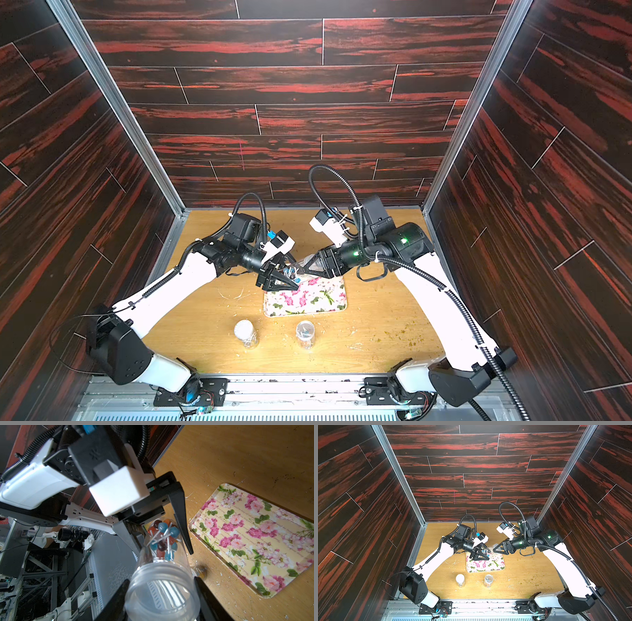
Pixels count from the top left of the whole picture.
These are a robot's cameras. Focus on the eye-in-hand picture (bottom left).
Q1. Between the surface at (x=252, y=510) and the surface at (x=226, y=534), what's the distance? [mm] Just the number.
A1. 104

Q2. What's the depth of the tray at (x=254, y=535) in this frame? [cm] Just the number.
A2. 32.8

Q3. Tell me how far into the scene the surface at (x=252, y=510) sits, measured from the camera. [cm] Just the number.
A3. 34.6

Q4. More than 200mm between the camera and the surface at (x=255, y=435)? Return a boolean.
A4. True

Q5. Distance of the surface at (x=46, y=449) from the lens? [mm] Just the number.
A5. 168

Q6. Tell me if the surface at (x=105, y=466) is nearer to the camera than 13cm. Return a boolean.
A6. True

